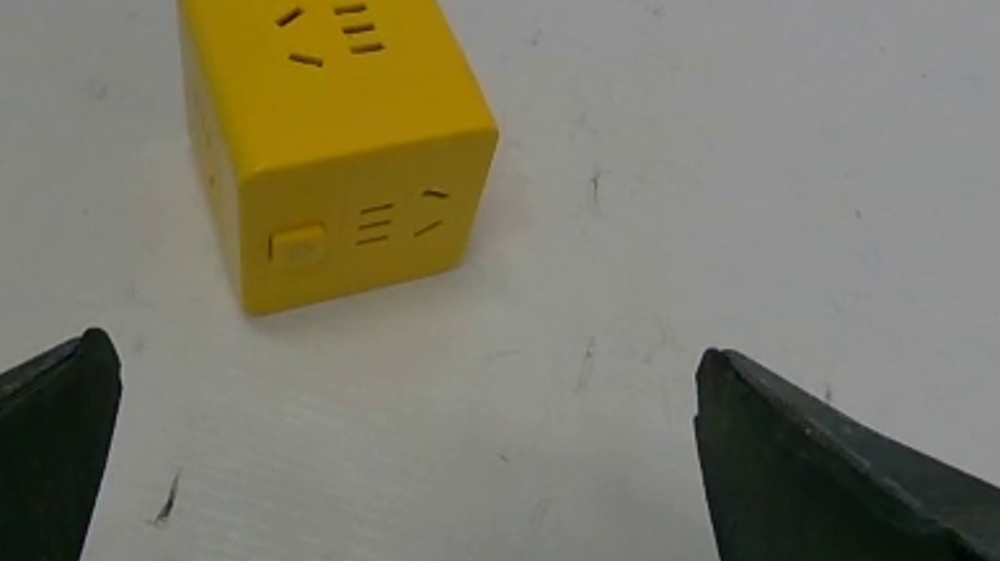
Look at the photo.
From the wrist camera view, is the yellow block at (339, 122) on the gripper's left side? Yes.
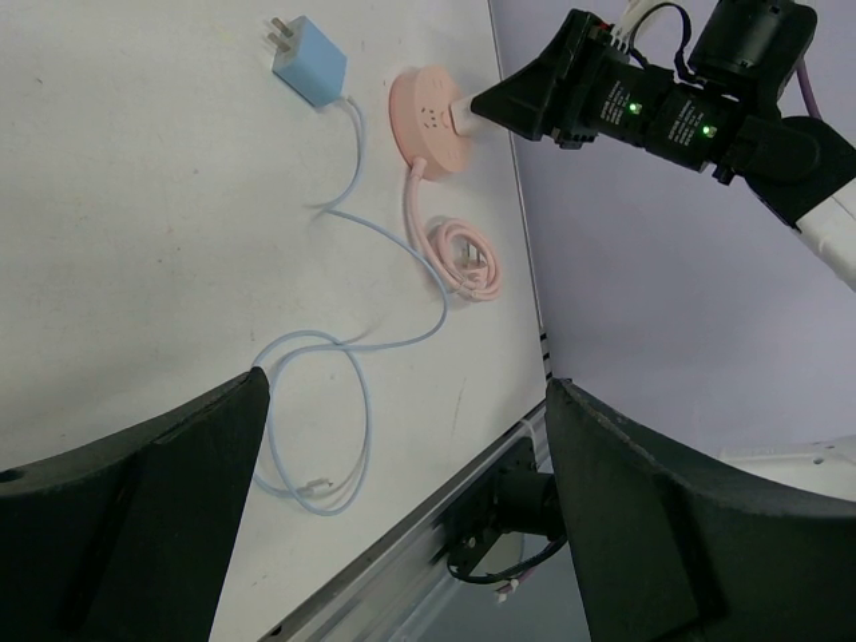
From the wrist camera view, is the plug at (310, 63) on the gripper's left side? Yes.
